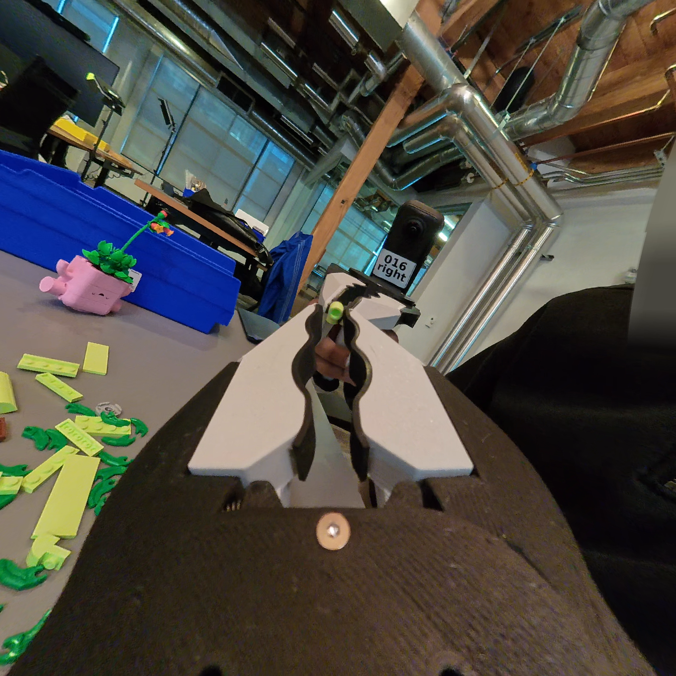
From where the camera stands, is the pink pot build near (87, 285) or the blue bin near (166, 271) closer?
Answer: That's the pink pot build.
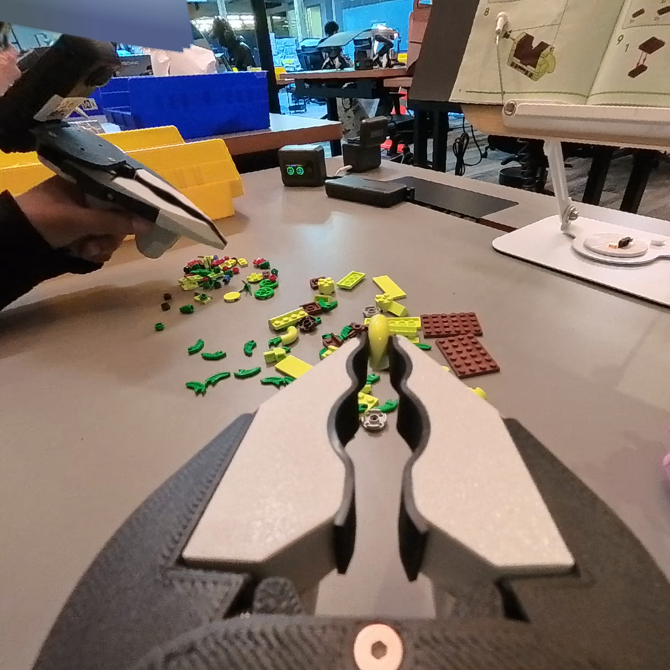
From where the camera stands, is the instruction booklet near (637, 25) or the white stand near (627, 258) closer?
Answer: That's the instruction booklet.
